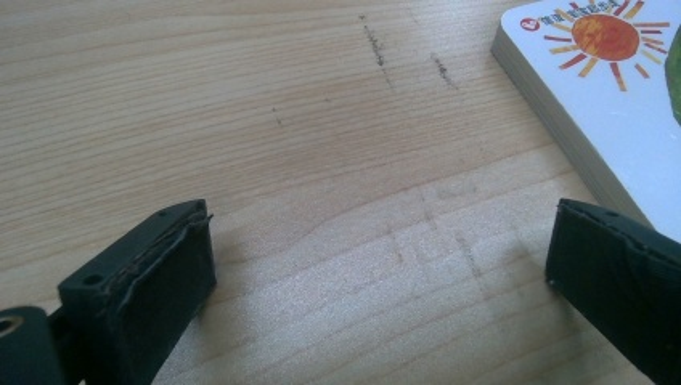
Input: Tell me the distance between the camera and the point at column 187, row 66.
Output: about 13.3cm
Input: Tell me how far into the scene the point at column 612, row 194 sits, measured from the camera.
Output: about 9.9cm
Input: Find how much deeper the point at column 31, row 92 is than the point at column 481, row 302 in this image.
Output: about 3.6cm
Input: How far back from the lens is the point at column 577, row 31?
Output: about 12.1cm
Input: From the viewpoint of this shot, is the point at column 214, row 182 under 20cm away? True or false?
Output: true
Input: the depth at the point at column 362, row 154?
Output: about 11.4cm
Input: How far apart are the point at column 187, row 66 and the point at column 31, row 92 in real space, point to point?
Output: about 5.7cm
